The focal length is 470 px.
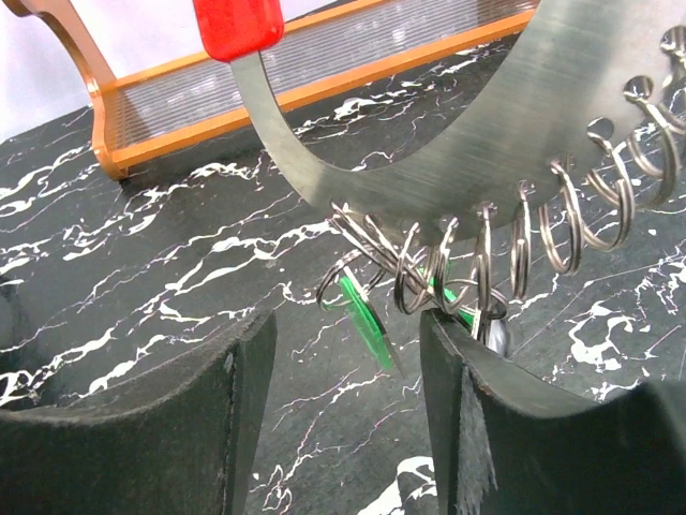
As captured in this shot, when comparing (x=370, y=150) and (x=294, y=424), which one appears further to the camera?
(x=370, y=150)

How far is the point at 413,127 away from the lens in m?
0.408

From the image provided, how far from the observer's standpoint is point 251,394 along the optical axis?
0.111m

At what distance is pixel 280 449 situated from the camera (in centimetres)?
24.0

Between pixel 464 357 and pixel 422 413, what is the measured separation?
6.05 inches

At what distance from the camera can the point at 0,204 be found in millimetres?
460

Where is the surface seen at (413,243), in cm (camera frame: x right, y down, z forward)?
(1.7, -0.3, 11.2)

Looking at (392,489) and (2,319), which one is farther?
(2,319)

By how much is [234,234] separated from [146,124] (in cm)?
19.6

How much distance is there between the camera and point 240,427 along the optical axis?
102 mm

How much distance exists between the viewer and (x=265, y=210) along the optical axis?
1.220 feet

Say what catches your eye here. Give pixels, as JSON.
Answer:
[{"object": "band", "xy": [473, 141]}, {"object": "green-headed key", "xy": [364, 318]}]

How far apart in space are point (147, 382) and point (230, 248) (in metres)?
0.267

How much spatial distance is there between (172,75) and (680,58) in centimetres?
56.6

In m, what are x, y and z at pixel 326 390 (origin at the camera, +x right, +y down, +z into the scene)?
(-0.009, 0.073, 0.257)

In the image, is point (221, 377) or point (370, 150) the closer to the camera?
point (221, 377)

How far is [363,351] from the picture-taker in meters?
0.267

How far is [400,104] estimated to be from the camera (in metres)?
0.438
